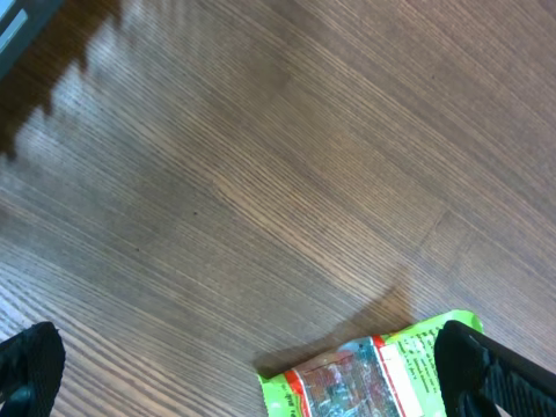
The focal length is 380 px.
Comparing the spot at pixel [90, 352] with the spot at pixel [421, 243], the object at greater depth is the spot at pixel [421, 243].
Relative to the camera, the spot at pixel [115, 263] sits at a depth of 24.5 cm.
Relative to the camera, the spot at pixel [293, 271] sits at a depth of 27.9 cm.
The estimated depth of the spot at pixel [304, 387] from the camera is 26.1 cm.
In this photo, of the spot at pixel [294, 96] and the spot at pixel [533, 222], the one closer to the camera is the spot at pixel [294, 96].
